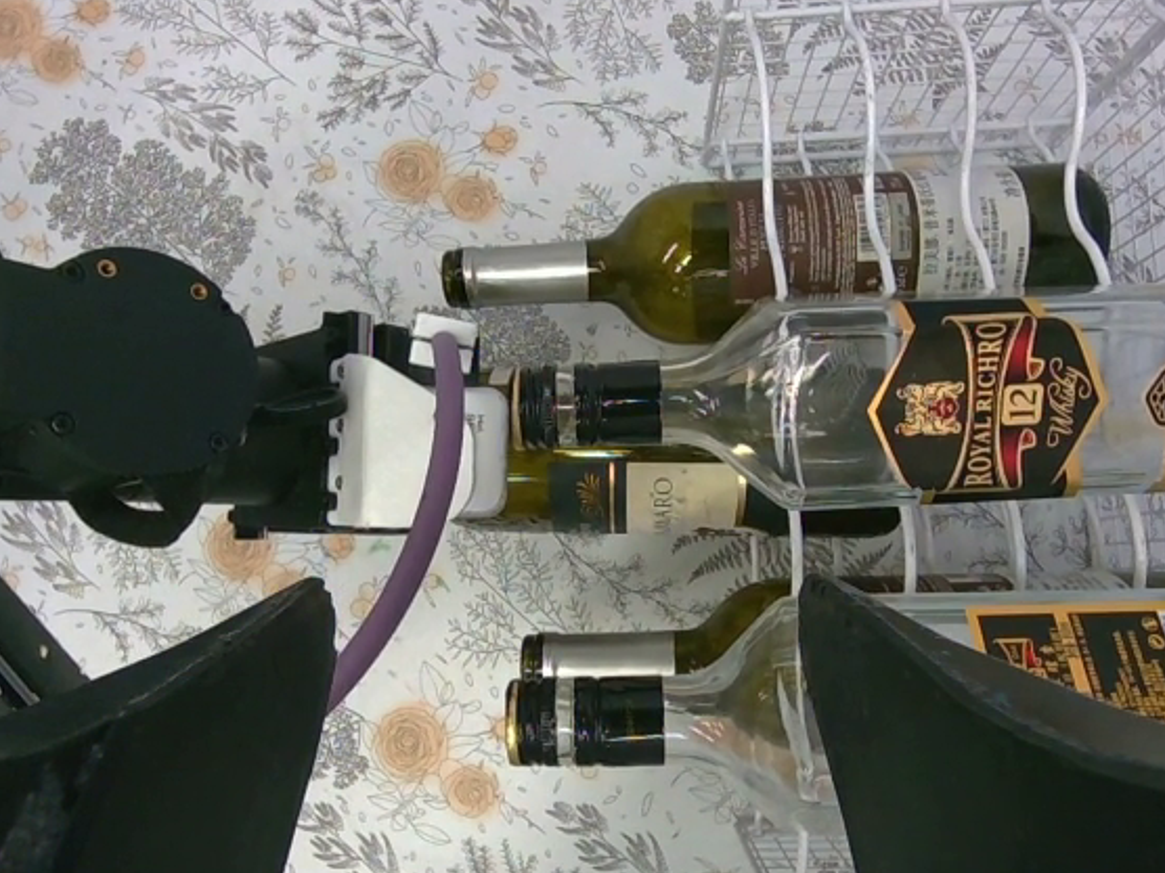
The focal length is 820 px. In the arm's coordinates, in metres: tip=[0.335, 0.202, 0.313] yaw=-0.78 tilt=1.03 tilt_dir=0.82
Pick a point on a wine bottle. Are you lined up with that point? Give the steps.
Wine bottle: at (631, 652)
Spot straight below the gripper: (604, 618)
Error right in the image ≈ 0.014 m
Error up in the image ≈ -0.016 m
Image right, in the arm's axes = (cos(yaw), sin(yaw)) = (cos(-0.78), sin(-0.78)) = (0.711, -0.703)
Image up, in the arm's axes = (-sin(yaw), cos(yaw)) = (0.703, 0.711)
Move = error right * image right + error up * image up = 0.014 * (0.711, -0.703) + (-0.016) * (0.703, 0.711) = (-0.001, -0.021) m
Target = tip + move = (0.335, 0.202) + (-0.001, -0.021) = (0.334, 0.181) m
Distance to move = sqrt((-0.001)^2 + (-0.021)^2) = 0.021 m
Lined up (within 0.02 m)? 0.021 >= 0.02, so no
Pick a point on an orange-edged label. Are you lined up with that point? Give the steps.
Orange-edged label: at (990, 400)
Spot straight below the gripper: (604, 618)
Error right in the image ≈ 0.121 m
Error up in the image ≈ 0.059 m
Image right, in the arm's axes = (cos(yaw), sin(yaw)) = (cos(-0.78), sin(-0.78)) = (0.711, -0.703)
Image up, in the arm's axes = (-sin(yaw), cos(yaw)) = (0.703, 0.711)
Move = error right * image right + error up * image up = 0.121 * (0.711, -0.703) + 0.059 * (0.703, 0.711) = (0.128, -0.043) m
Target = tip + move = (0.335, 0.202) + (0.128, -0.043) = (0.463, 0.159) m
Distance to move = sqrt(0.128^2 + (-0.043)^2) = 0.135 m
Lined up (within 0.02 m)? 0.135 >= 0.02, so no
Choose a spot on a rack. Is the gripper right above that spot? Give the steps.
Rack: at (841, 76)
Spot straight below the gripper: (604, 618)
Error right in the image ≈ 0.144 m
Error up in the image ≈ 0.307 m
Image right, in the arm's axes = (cos(yaw), sin(yaw)) = (cos(-0.78), sin(-0.78)) = (0.711, -0.703)
Image up, in the arm's axes = (-sin(yaw), cos(yaw)) = (0.703, 0.711)
Move = error right * image right + error up * image up = 0.144 * (0.711, -0.703) + 0.307 * (0.703, 0.711) = (0.318, 0.117) m
Target = tip + move = (0.335, 0.202) + (0.318, 0.117) = (0.653, 0.319) m
Distance to move = sqrt(0.318^2 + 0.117^2) = 0.339 m
Lined up (within 0.02 m)? 0.339 >= 0.02, so no
